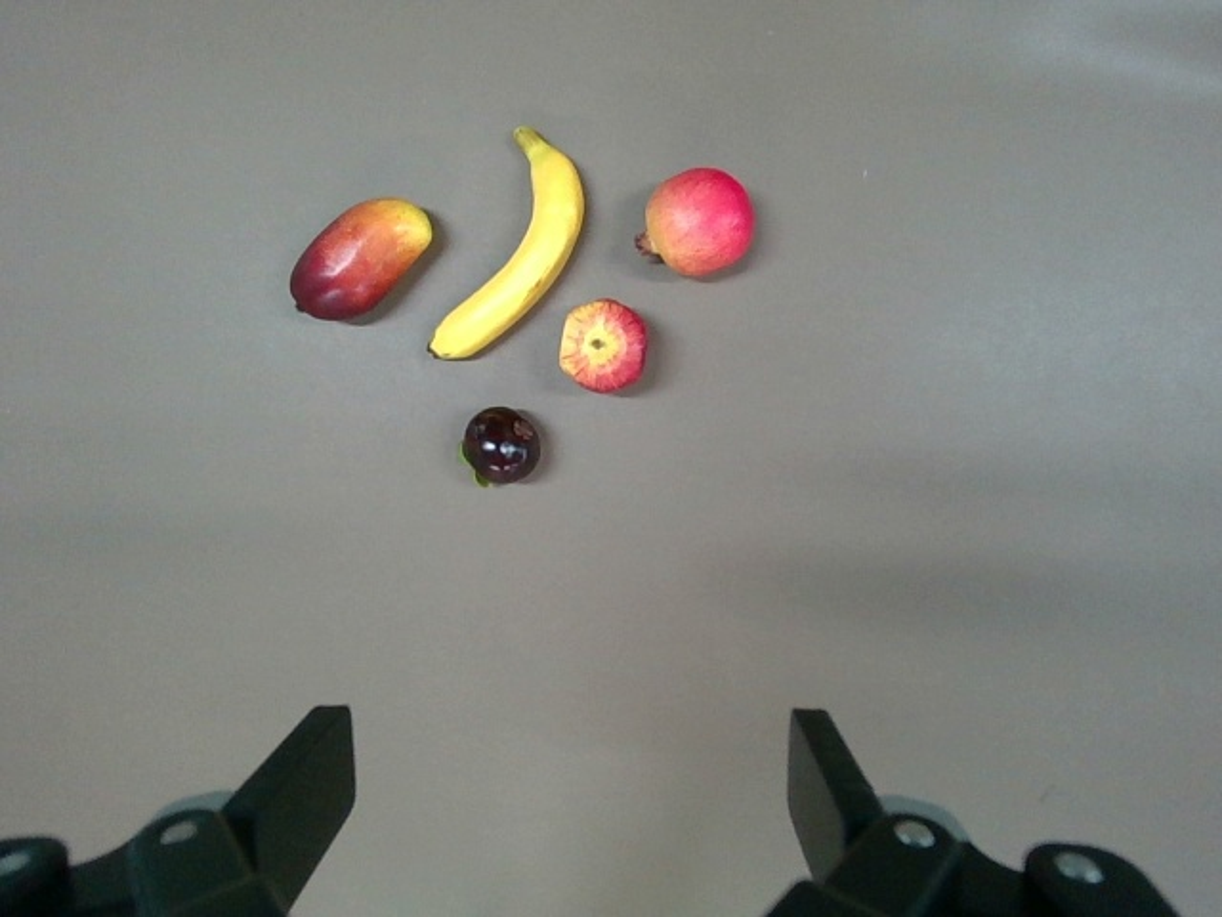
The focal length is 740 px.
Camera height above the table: 23.7 inches
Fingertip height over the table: 17.7 inches
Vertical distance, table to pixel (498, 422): 1.8 inches
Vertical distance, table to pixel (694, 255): 2.4 inches
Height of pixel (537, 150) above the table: 0.8 inches
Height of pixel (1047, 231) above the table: 0.0 inches
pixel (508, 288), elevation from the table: 1.5 inches
